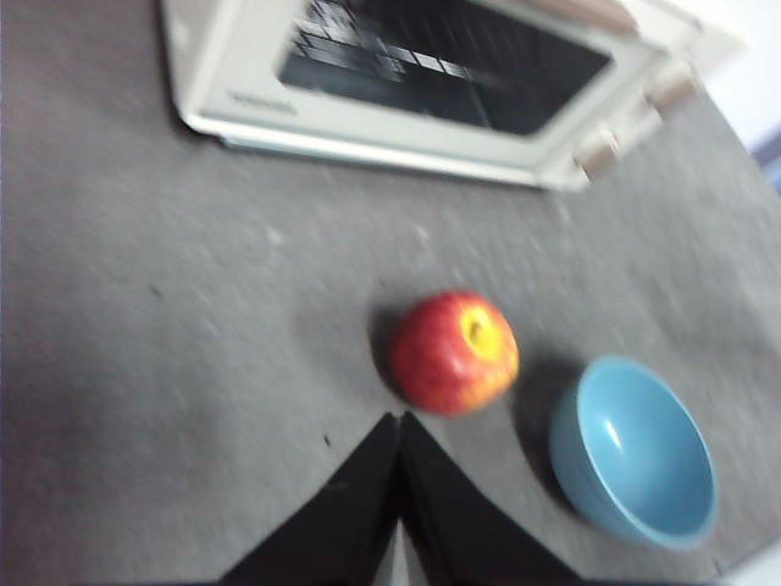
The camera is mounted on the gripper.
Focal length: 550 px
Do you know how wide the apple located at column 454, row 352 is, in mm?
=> 78 mm
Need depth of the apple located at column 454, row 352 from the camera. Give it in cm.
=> 31.1 cm
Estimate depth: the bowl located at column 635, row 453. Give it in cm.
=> 41.5 cm
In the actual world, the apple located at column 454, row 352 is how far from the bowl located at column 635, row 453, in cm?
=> 19.8 cm
